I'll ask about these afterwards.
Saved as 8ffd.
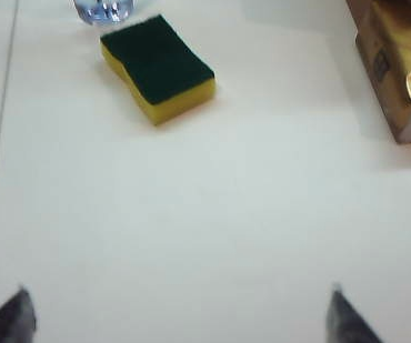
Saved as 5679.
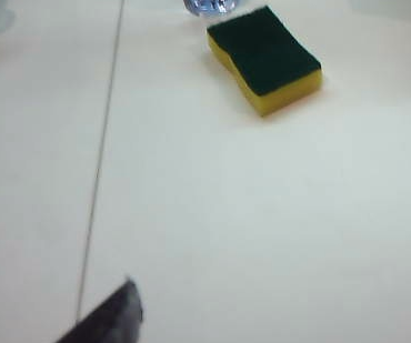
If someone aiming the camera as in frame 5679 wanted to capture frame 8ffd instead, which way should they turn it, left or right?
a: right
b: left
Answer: a
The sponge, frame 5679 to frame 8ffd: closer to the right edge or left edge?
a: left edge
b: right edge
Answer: a
